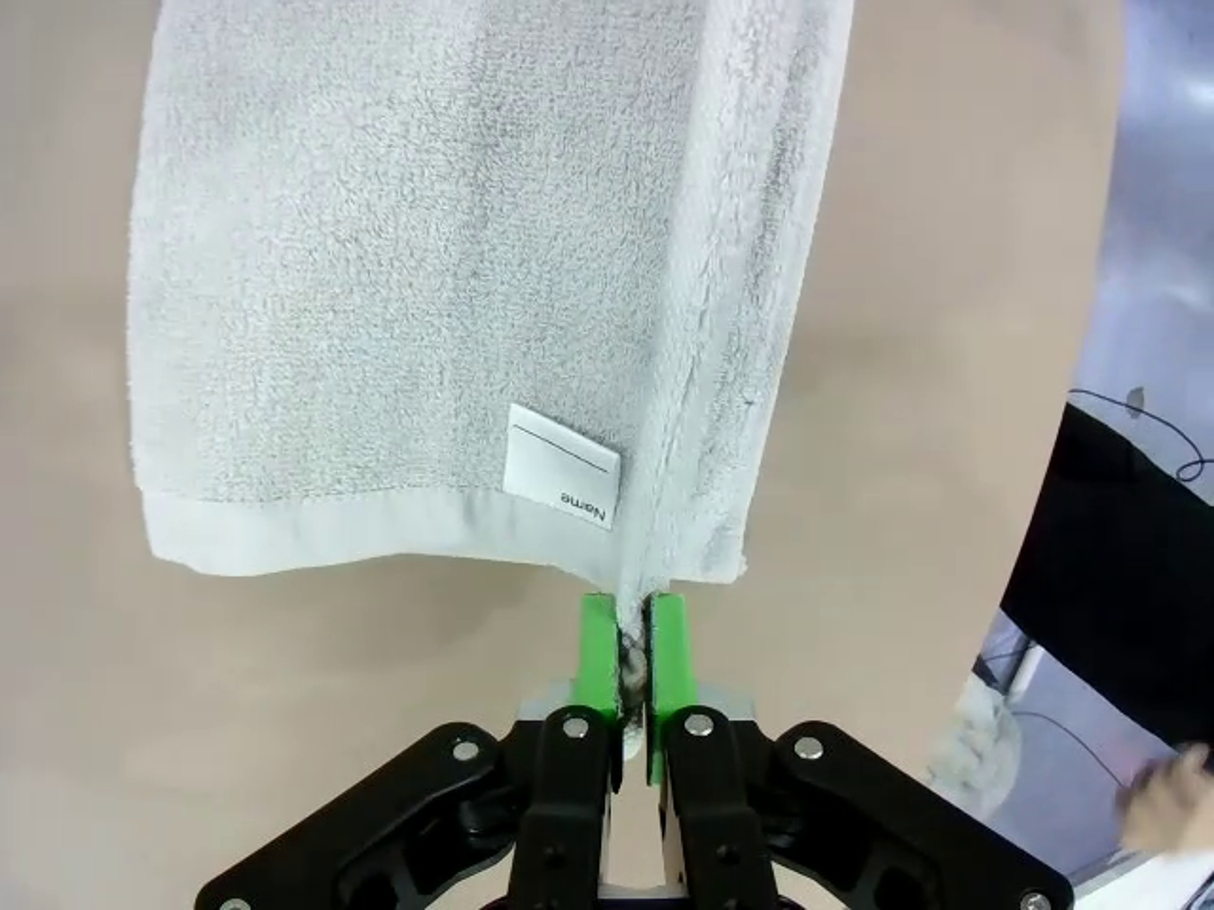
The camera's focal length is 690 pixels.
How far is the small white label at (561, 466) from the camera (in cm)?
17.1
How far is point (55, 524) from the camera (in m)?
0.160
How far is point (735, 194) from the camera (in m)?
0.139
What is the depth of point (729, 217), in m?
0.139
